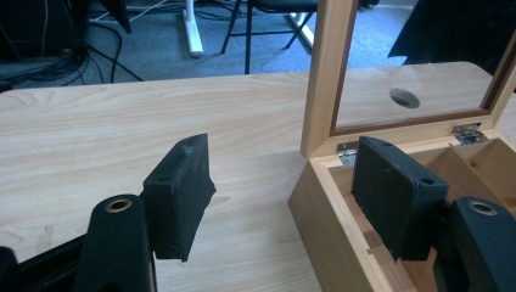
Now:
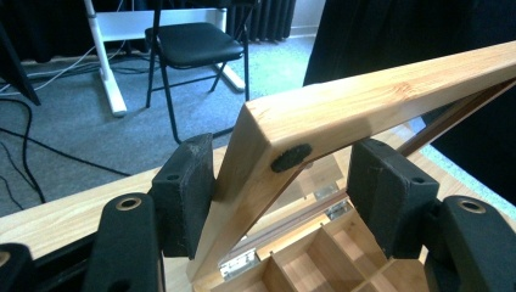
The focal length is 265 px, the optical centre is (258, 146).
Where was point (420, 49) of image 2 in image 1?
out of view
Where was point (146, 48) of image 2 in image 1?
out of view
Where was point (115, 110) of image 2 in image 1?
[192, 49]
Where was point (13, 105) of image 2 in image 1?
[108, 32]
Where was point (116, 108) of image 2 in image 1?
[194, 48]
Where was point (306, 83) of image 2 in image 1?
[391, 53]
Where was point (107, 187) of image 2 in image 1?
[207, 80]
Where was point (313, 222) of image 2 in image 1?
[440, 139]
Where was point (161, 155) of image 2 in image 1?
hidden
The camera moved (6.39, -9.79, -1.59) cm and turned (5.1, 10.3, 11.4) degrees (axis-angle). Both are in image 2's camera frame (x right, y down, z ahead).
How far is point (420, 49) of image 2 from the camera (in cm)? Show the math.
Match in image 1: out of view, so can't triangulate
Depth by eye: about 117.0 cm
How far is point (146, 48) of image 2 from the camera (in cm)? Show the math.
Match in image 1: out of view, so can't triangulate
Depth by eye: about 188.5 cm
